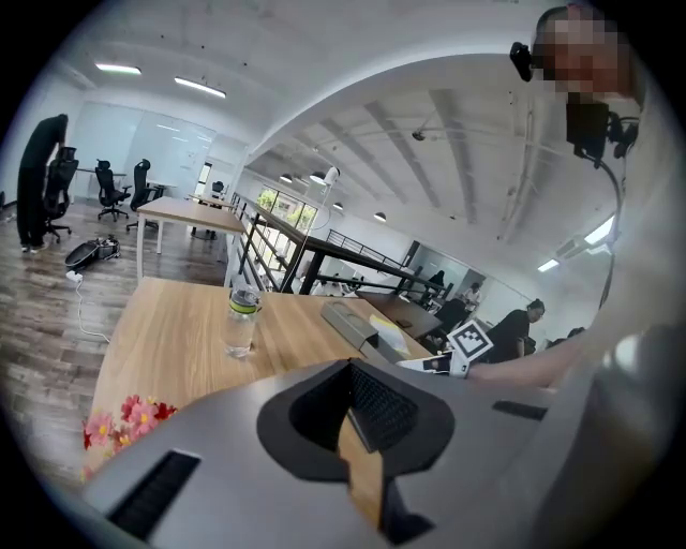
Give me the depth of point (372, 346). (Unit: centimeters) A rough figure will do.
56 cm
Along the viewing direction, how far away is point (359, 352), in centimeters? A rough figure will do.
58 cm
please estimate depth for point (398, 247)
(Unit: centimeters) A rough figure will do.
605 cm
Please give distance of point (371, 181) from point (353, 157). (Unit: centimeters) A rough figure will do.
137 cm
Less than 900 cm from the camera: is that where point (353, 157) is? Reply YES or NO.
YES
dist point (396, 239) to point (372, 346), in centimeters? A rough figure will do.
609 cm
